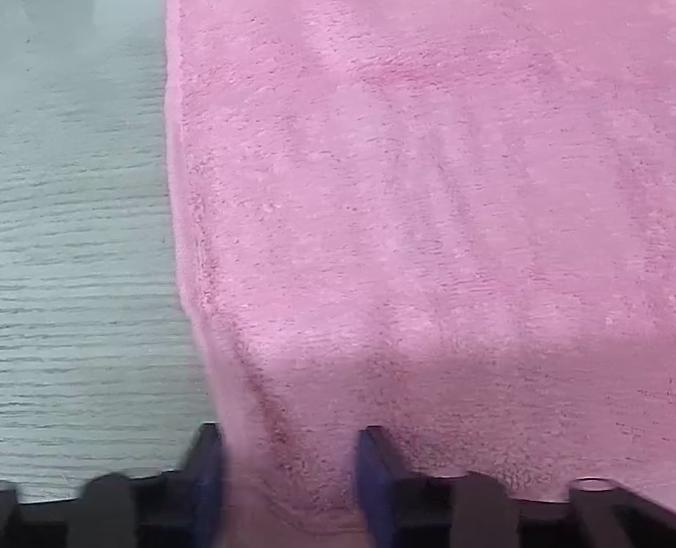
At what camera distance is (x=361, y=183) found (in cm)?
22.2

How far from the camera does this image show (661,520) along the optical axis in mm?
85

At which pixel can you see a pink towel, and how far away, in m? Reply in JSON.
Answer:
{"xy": [475, 130], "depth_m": 0.241}

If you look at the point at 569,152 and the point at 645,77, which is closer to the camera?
the point at 569,152

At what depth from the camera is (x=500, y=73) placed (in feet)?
0.834

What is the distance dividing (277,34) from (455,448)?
0.168 metres

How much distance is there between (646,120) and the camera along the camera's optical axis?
25.6 cm

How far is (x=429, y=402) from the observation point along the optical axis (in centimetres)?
18.1

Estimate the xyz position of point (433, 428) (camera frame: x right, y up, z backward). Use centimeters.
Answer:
(2.6, -4.1, -17.7)

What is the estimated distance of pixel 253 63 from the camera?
0.244 m

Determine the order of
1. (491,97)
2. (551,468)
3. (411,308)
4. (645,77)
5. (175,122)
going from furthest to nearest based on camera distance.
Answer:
(645,77)
(491,97)
(175,122)
(411,308)
(551,468)

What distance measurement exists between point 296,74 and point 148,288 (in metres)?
0.098

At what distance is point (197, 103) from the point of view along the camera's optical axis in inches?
9.18

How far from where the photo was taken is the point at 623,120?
0.254 m

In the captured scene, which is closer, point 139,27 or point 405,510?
point 405,510

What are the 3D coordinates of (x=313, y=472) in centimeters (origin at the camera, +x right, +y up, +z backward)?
(-0.6, -5.0, -16.7)

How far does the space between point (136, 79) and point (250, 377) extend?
14.4 centimetres

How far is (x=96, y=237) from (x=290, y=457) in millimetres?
101
